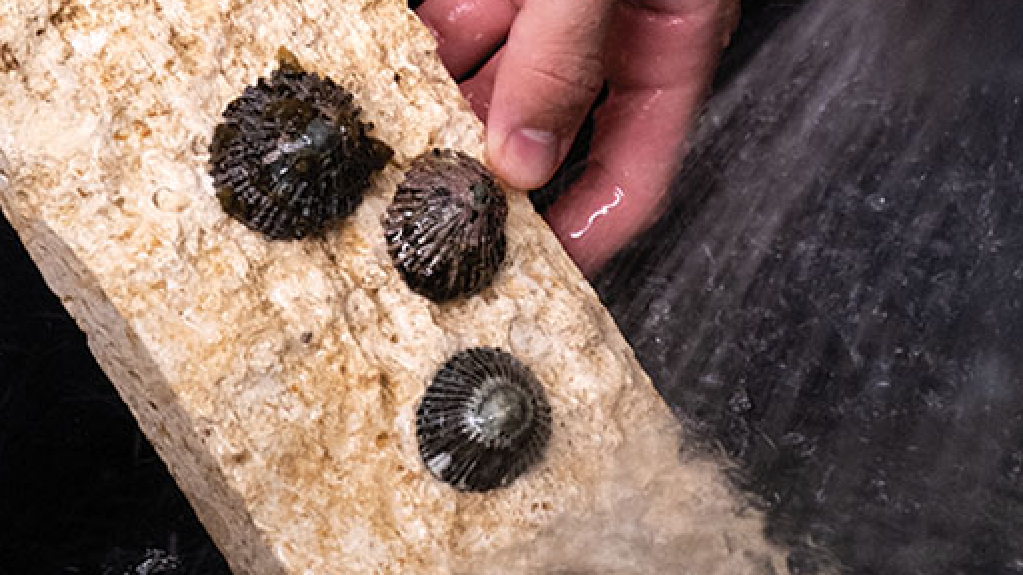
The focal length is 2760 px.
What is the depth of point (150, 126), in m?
0.64
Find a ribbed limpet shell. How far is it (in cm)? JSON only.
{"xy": [292, 154], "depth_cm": 62.4}
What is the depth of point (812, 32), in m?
0.82
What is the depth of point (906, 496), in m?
0.62
